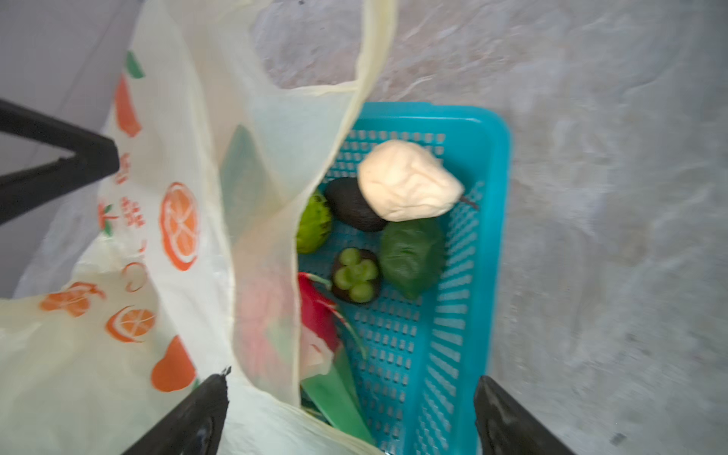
### Operator check: the basket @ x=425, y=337 left or right of TCP?
right

### How much does the wrist need to advance for the fingertips to be even with the basket? Round it.
5 in

### Along the direction of approach, how far does the dark green fruit @ x=352, y=211 lie ahead of the tips? Round it.
8 in

